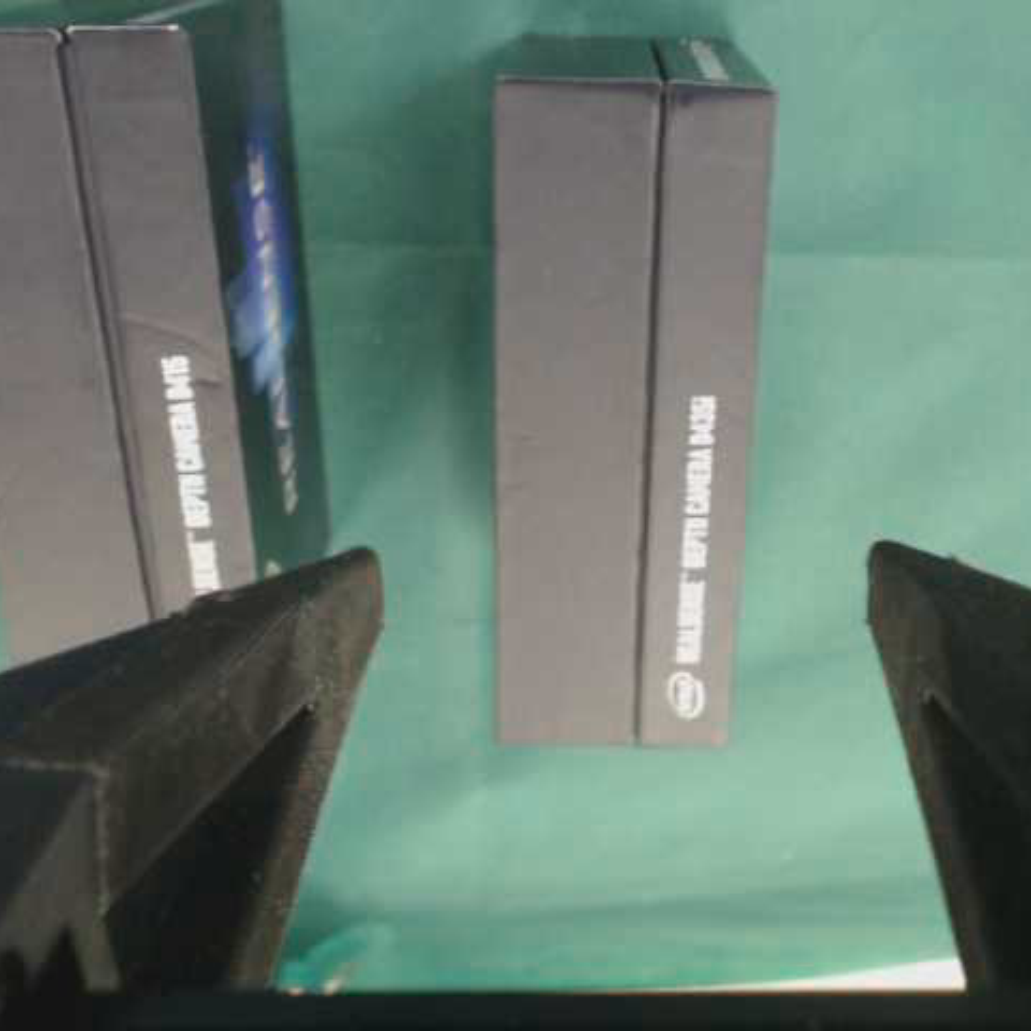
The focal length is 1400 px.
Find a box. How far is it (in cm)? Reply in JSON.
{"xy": [578, 102], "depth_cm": 25.4}
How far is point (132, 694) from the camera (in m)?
0.099
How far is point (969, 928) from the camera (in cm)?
12.4
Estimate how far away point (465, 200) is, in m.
0.351
